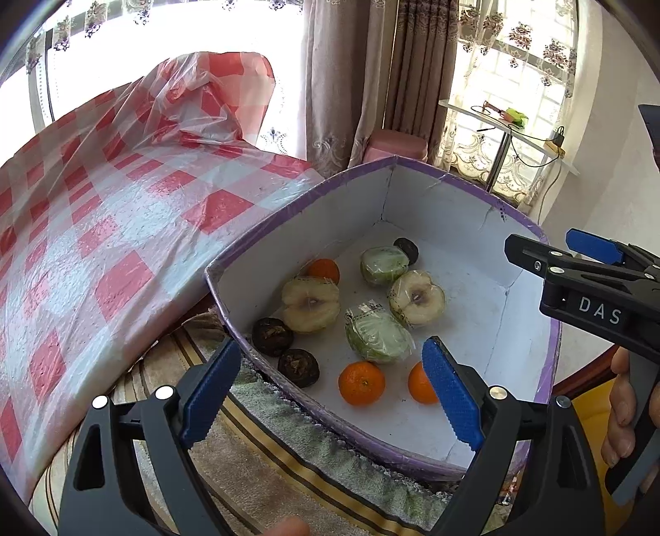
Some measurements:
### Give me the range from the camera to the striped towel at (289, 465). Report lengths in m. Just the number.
0.095

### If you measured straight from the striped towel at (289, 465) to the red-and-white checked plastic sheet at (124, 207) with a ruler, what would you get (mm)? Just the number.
312

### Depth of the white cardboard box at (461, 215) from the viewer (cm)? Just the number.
31.7

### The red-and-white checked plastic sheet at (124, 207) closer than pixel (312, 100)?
yes

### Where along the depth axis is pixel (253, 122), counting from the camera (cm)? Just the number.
35.9

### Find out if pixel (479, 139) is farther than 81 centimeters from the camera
yes

